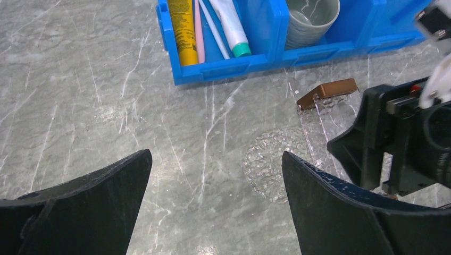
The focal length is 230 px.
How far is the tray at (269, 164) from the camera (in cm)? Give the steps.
True size: about 12.8 cm
Edges: (256, 192), (297, 127)
Apparent size = sqrt((297 - 256)^2 + (192 - 127)^2) = 77 px
Distance = focal length * true size / apparent size = 230 * 12.8 / 77 = 38.2 cm
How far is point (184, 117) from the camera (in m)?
0.366
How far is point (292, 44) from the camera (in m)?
0.365
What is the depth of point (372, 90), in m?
0.181
